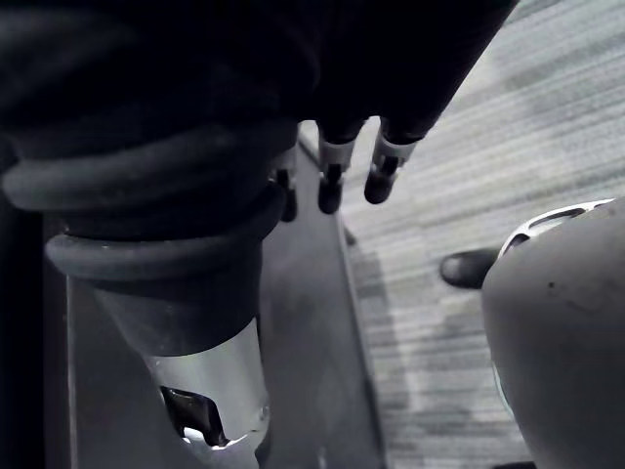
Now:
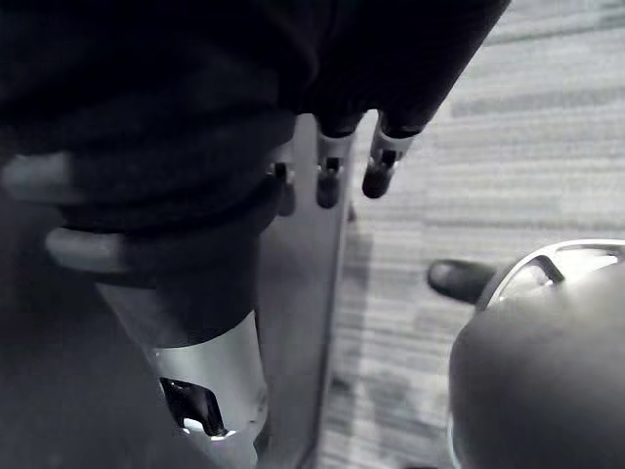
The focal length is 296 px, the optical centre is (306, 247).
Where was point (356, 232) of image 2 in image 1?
[360, 253]
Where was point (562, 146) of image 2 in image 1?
[520, 123]
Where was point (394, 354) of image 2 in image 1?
[434, 360]
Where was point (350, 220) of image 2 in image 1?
[350, 244]
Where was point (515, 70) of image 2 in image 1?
hidden
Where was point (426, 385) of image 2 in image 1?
[476, 381]
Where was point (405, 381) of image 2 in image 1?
[454, 384]
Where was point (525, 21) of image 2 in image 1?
hidden
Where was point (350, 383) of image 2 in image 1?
[402, 402]
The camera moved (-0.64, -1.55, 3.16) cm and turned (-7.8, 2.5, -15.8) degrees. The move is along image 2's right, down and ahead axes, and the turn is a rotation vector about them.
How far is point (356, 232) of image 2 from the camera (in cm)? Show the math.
Match in image 1: (360, 253)
Lens distortion: small
Corrected for the turn = (360, 253) rotated by (7.8, -2.5, 15.8) degrees = (349, 226)
Shift in x = 349 - 356 = -7 px, too small to triangulate
Depth by eye ≈ 62.5 cm
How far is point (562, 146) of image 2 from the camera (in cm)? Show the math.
Match in image 1: (520, 123)
Lens distortion: small
Corrected for the turn = (520, 123) rotated by (7.8, -2.5, 15.8) degrees = (543, 143)
Shift in x = 543 - 562 = -19 px
Pixels from centre = 543 - 306 = 237 px
Depth = (focal length * move right - pixels from centre * move ahead) / shift = (296 * (-0.64) - 237 * 3.16) / (-19) = (-189.44 - 748.92) / (-19) = -938.36 / (-19) = 49.4 cm
